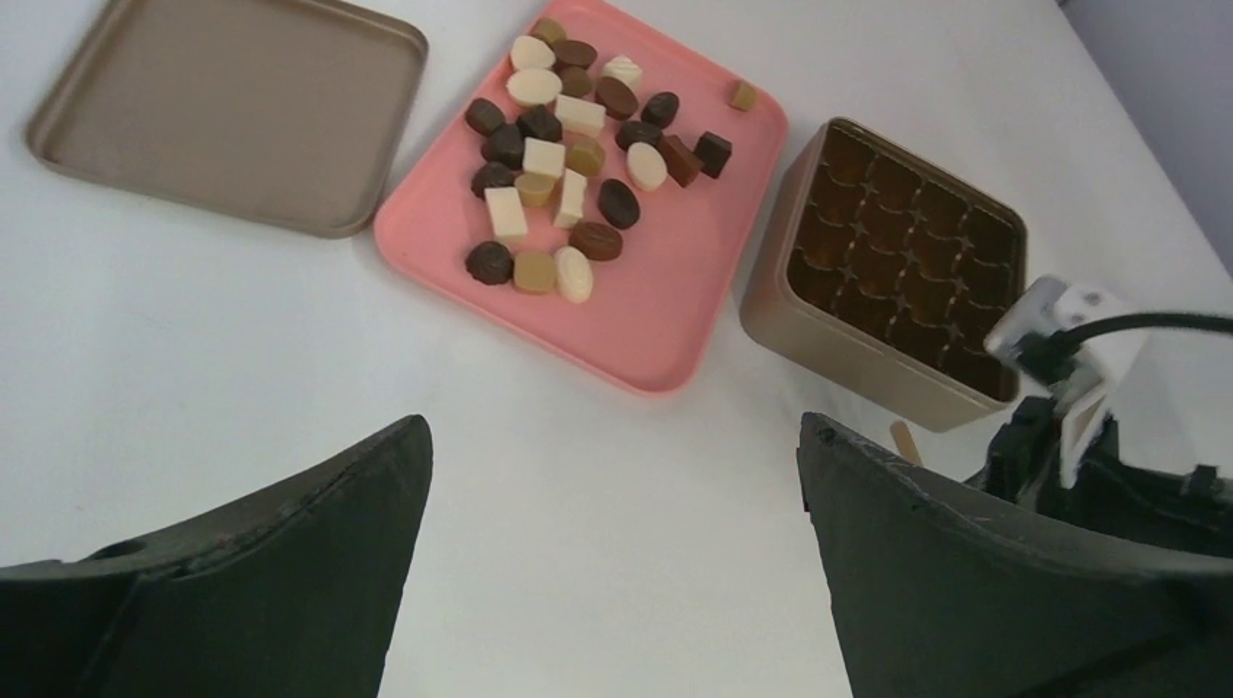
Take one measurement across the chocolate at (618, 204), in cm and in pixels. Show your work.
Physical span: about 3.4 cm
Edges: (601, 187), (636, 222)
Apparent span = sqrt((636 - 601)^2 + (222 - 187)^2) = 49 px
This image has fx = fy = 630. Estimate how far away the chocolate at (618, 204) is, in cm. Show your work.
Distance from the camera = focal length * physical span / apparent span = 630 * 3.4 / 49 = 43.7 cm
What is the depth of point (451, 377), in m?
0.367
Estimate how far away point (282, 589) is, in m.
0.083
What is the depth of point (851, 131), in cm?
47.5
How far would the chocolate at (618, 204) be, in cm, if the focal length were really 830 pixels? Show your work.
Distance from the camera = focal length * physical span / apparent span = 830 * 3.4 / 49 = 57.6 cm
